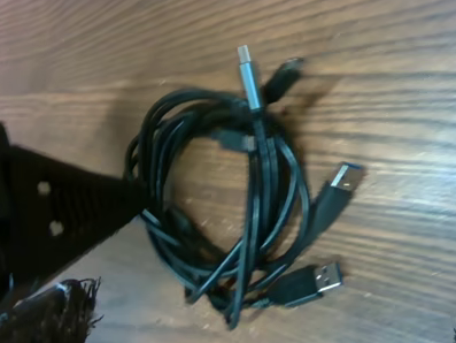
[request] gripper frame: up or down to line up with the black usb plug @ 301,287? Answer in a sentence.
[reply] In the tool frame, the vertical direction toward the black usb plug @ 301,287 is down.
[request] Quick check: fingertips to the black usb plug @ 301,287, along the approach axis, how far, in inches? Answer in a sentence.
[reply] The along-axis distance from the fingertips to the black usb plug @ 301,287 works out to 3 in.
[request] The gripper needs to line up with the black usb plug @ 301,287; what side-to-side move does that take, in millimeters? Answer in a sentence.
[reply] With respect to the gripper tips, the lateral displacement of the black usb plug @ 301,287 is 10 mm to the right.
